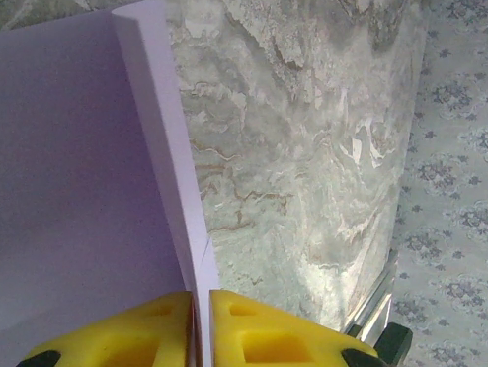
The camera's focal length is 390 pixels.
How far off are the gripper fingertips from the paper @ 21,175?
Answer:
The gap is 5.6 centimetres.
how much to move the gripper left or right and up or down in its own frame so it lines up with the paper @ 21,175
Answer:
It's 4.5 centimetres left and 2.7 centimetres up in the gripper's frame.
